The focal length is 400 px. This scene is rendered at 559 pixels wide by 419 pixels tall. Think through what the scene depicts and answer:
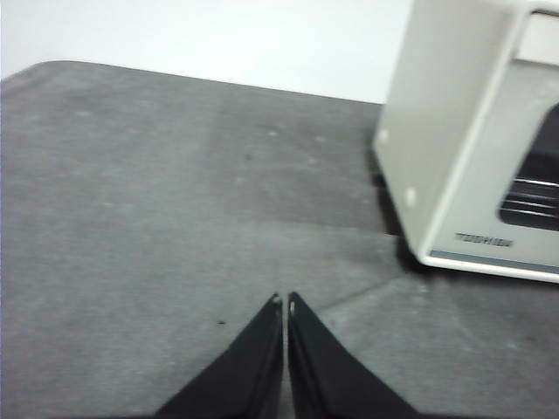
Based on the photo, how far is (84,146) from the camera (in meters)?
0.429

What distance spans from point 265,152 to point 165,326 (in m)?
0.274

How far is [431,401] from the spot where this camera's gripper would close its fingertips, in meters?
0.157

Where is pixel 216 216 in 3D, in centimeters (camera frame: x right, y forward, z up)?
(-6.2, 35.4, -0.6)

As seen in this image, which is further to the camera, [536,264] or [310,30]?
[310,30]

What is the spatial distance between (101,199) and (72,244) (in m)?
0.064

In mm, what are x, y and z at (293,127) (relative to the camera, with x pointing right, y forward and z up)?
(11, 557, 116)

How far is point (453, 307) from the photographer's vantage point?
29.7 cm

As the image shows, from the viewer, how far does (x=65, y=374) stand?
21.4 cm

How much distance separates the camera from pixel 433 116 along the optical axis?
11.62 inches

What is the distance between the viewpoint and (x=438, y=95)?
29.2cm

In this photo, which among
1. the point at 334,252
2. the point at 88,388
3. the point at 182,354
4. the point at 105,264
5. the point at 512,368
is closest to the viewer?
the point at 88,388

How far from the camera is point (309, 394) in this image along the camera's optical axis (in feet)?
0.256

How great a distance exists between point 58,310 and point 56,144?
0.798 ft

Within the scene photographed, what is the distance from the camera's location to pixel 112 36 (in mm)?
650

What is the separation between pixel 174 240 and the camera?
318 millimetres

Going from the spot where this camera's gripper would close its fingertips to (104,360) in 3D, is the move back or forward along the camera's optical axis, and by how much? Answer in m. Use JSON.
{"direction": "forward", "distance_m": 0.101}

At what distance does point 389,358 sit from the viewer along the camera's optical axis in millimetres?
251

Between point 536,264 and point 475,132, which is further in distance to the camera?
point 536,264

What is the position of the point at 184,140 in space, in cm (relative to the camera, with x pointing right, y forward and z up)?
(-12.1, 47.5, 8.4)

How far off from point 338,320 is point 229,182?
194 mm

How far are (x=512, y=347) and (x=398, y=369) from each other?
0.089 metres

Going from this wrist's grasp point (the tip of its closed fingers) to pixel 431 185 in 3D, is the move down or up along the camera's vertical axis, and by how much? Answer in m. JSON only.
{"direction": "up", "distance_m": 0.047}

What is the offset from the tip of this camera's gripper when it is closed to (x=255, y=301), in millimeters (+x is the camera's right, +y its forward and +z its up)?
(-22, 152, -34)

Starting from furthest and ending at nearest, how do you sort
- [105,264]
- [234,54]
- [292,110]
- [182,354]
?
1. [234,54]
2. [292,110]
3. [105,264]
4. [182,354]

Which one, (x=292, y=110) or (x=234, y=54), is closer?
(x=292, y=110)

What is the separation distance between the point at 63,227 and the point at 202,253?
111 mm
